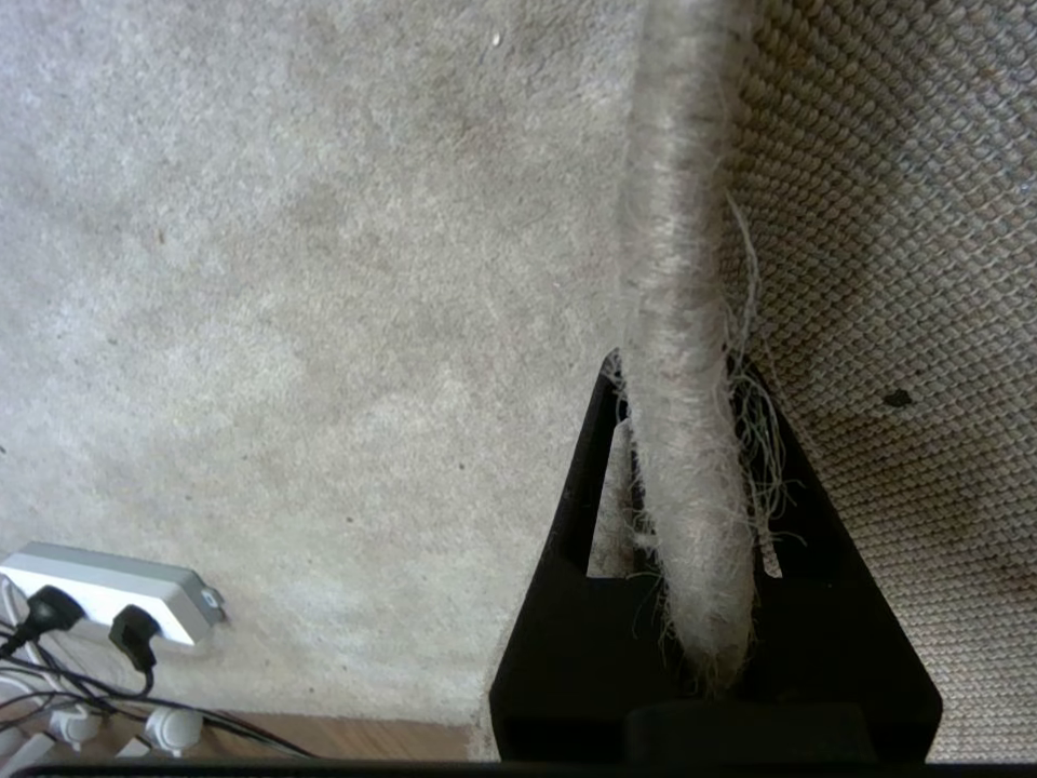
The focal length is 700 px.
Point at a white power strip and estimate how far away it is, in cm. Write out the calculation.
Location: (109, 588)
Endpoints: (102, 626), (120, 557)
Size in pixels = sqrt((120 - 102)^2 + (626 - 557)^2) = 71 px
True size ≈ 6.0 cm
Depth = focal length * true size / size in pixels = 700 * 6.0 / 71 = 59.2 cm
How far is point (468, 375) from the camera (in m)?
0.335
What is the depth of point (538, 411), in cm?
33.5
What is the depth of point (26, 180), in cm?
34.6
